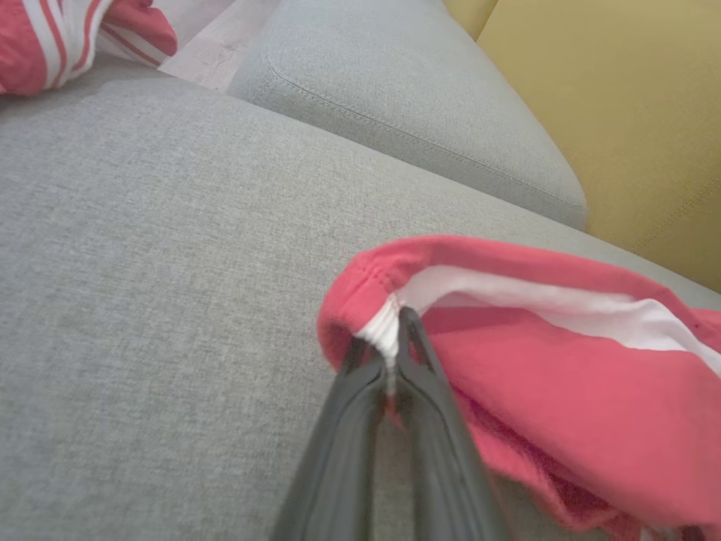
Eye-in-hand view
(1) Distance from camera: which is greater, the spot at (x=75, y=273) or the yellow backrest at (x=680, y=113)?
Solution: yellow backrest at (x=680, y=113)
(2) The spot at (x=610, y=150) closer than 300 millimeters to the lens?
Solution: No
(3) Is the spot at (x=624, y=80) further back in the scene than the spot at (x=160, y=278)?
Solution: Yes
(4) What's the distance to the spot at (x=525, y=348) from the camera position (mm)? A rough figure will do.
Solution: 127
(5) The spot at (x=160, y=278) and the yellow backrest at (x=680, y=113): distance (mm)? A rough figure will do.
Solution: 711
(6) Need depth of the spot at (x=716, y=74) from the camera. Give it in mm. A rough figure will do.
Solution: 476
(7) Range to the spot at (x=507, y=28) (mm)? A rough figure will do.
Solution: 1105
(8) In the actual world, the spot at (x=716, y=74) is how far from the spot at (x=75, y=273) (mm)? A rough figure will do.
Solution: 755
